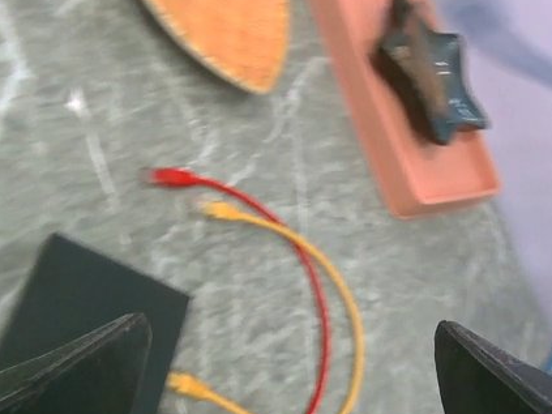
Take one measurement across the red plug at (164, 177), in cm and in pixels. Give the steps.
Actual span ≈ 4.0 cm
Endpoints: (145, 177), (197, 177)
Span in pixels = 197 - 145 = 52 px
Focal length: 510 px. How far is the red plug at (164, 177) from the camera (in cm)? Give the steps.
Distance = focal length · actual span / span in pixels = 510 · 4.0 / 52 = 39.2 cm
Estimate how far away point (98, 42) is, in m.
0.394
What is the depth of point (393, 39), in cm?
58.4
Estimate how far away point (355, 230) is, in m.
0.537
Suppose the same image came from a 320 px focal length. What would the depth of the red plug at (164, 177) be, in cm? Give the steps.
Distance = focal length · actual span / span in pixels = 320 · 4.0 / 52 = 24.6 cm
